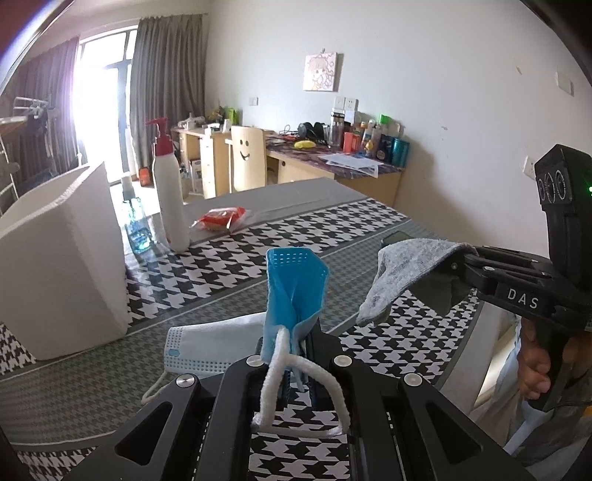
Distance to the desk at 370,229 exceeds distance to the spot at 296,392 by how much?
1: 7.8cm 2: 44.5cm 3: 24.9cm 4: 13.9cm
3

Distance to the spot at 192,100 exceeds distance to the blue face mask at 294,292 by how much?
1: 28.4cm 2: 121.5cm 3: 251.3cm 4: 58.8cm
3

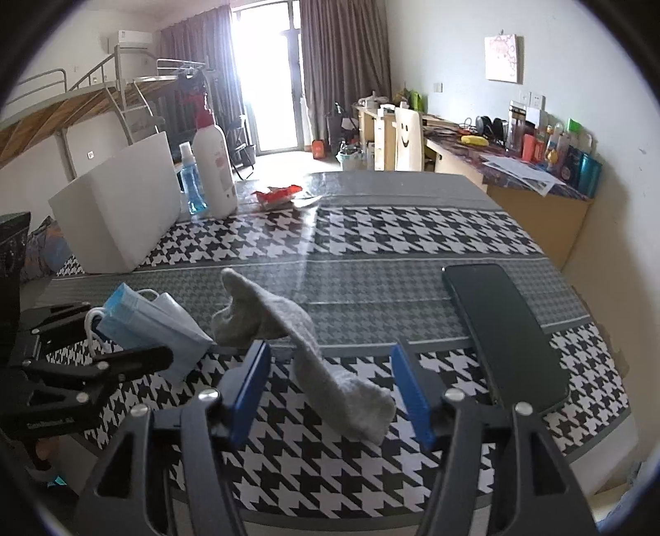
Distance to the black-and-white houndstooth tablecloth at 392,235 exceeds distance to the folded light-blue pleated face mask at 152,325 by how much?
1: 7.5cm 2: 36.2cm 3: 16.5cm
3

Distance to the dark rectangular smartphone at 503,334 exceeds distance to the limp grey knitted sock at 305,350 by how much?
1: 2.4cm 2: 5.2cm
1

